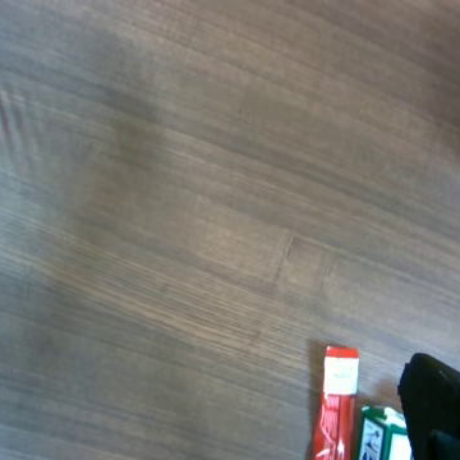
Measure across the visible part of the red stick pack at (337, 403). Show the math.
True size ≈ 2.5 cm
Edge pixels: (321, 403), (355, 405)
Apparent size = √((355 − 321)² + (405 − 403)²) = 34 px
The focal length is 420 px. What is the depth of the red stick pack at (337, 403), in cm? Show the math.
Depth = focal length × true size / apparent size = 420 × 2.5 / 34 = 30.9 cm
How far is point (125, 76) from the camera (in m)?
0.31
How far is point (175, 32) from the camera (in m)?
0.32
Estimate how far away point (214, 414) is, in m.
0.29
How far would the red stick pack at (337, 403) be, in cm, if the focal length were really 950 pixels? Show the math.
Depth = focal length × true size / apparent size = 950 × 2.5 / 34 = 69.9 cm
